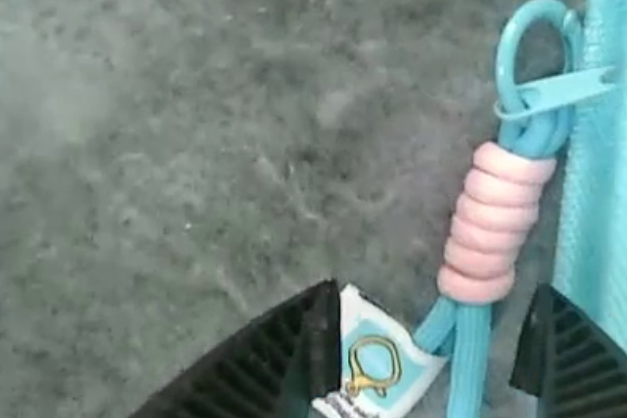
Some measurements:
The white tag is the destination. Which way should the pink coiled bead be pushed: left or right?
Answer:
left
Assuming the white tag stays put, should the pink coiled bead be carried down or up in the picture to reach it?
Answer:
down
In this gripper camera view, is the pink coiled bead narrow enough to fit between fingers that open to 2.5 cm?
Answer:
yes
